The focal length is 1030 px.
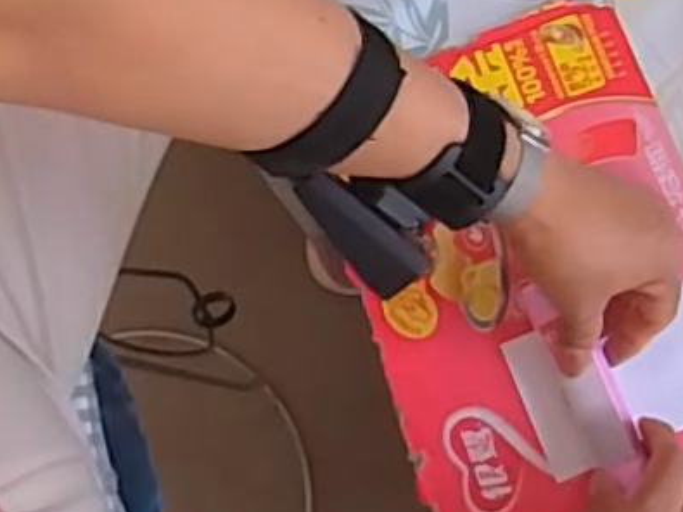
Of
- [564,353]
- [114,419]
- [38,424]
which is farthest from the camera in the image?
[114,419]

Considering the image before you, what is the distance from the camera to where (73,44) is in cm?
33.2

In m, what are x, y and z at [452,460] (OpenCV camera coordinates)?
(0.060, 0.110, 0.557)

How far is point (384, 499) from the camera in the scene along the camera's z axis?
100.6 centimetres

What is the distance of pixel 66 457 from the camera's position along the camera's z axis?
1.473 feet

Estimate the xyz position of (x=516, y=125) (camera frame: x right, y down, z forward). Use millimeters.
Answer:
(73, -55, 424)

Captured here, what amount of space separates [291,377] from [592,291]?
1.963ft

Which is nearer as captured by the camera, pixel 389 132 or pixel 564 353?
pixel 389 132

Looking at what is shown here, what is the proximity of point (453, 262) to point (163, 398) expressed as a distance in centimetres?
55.4

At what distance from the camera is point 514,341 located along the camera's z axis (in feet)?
1.862

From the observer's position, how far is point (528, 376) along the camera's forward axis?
22.15 inches

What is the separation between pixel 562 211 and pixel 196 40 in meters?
0.176

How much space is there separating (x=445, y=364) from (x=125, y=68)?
0.287m

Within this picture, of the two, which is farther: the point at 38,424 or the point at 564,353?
the point at 564,353

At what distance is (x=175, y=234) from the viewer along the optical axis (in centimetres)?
103.4

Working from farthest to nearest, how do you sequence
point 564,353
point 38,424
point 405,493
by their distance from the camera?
point 405,493 > point 564,353 > point 38,424

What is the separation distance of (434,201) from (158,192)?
0.643 meters

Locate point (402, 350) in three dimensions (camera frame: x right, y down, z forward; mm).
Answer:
(34, 52, 573)

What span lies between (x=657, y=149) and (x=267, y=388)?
0.563 metres

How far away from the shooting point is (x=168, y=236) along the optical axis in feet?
3.395

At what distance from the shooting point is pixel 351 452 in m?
1.019

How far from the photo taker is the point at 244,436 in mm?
1047

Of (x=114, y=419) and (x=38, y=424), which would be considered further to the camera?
(x=114, y=419)
